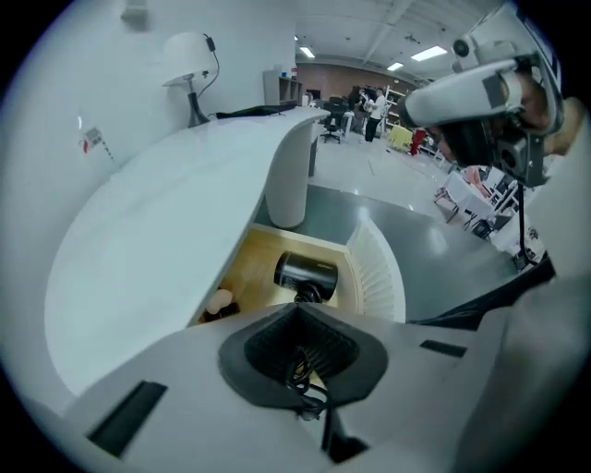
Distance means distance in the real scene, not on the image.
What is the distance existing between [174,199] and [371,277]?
0.272 m

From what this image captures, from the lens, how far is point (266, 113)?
383 mm

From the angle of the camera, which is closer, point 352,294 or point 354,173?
point 352,294

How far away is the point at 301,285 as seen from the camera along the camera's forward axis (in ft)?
0.804

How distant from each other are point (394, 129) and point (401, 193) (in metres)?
2.798

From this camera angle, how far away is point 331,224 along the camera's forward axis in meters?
1.111

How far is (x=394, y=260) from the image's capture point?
15.6 centimetres

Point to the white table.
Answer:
[157,212]

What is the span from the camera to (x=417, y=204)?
1.773 meters

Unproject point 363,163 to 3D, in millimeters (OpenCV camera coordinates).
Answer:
(1364, -1504, 2444)

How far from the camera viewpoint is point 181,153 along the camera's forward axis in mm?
203

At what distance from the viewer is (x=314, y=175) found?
2.038 meters

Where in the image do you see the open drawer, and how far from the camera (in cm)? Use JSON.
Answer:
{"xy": [252, 263], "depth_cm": 31.4}

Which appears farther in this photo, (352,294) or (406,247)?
(406,247)

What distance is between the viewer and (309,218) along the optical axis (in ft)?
3.742

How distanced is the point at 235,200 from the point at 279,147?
14.4 cm

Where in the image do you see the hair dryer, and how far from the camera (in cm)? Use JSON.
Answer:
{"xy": [307, 271], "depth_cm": 24.6}

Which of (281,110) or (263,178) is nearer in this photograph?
(263,178)

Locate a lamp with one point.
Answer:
(189, 54)

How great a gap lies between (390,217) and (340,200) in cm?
53.5

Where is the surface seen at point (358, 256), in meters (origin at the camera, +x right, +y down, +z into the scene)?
(0.107, 0.031, 0.224)
